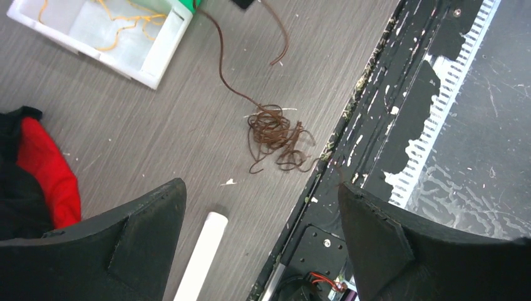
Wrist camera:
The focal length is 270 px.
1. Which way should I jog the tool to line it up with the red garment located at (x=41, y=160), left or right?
Left.
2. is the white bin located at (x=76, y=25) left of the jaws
yes
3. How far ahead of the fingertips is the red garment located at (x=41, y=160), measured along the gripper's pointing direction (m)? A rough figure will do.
0.16 m along the approach axis.
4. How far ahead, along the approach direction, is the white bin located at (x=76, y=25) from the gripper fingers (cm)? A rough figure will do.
Something like 32 cm.
